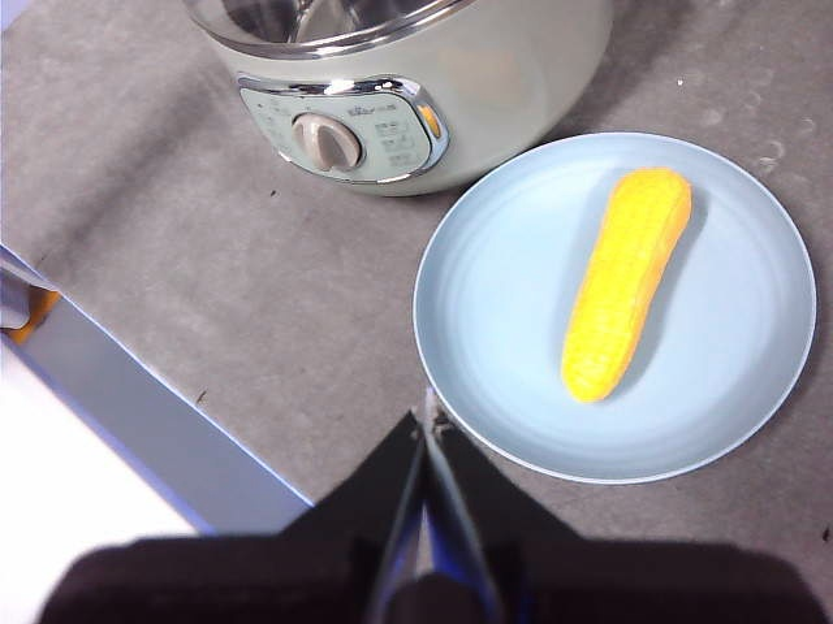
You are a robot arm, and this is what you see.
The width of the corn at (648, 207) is 3.4 cm.
